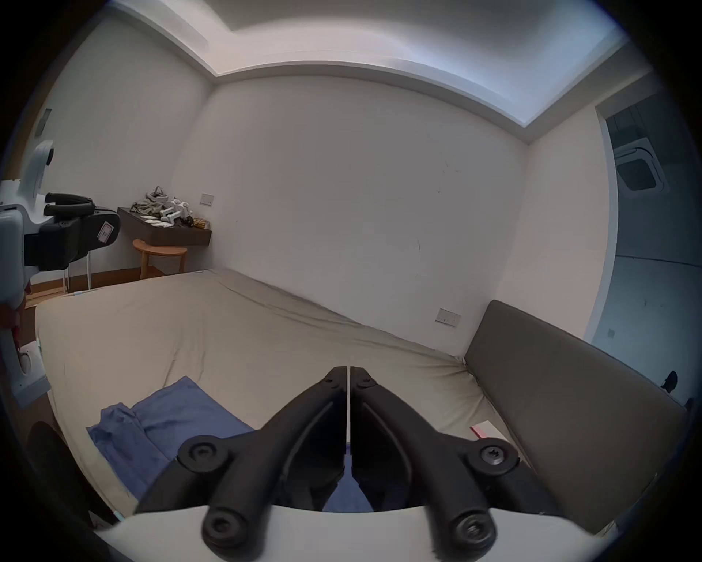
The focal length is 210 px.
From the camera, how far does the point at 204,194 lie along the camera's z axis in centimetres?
146.3

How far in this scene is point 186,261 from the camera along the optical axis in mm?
1580

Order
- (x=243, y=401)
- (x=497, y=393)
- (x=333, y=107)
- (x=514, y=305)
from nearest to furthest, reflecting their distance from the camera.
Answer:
1. (x=243, y=401)
2. (x=497, y=393)
3. (x=514, y=305)
4. (x=333, y=107)

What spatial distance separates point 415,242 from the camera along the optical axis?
130.9 cm

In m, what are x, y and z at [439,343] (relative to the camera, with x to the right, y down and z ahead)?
(0.637, 0.446, 1.372)

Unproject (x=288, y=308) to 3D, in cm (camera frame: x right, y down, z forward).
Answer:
(-38.5, 16.5, 122.8)

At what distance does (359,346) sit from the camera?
3.535ft

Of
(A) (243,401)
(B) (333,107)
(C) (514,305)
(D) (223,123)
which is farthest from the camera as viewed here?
(D) (223,123)

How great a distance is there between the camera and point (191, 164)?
1.438m

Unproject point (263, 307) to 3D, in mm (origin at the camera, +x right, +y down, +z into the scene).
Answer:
(-499, 150, 1113)

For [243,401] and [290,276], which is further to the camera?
[290,276]

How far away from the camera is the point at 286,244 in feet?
4.680

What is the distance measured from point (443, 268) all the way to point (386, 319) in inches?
20.62

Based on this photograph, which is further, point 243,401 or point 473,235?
point 473,235

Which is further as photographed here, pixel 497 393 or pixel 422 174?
pixel 422 174

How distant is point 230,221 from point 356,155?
1102 millimetres

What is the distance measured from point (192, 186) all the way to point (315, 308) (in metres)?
1.690

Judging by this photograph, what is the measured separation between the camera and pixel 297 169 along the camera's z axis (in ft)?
4.398

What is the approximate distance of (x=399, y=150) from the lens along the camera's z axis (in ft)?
4.042

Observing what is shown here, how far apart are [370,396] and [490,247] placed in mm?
1542

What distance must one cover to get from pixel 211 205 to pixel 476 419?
2.325 m

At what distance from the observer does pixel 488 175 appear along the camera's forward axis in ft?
3.824

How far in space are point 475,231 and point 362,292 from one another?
0.897 metres
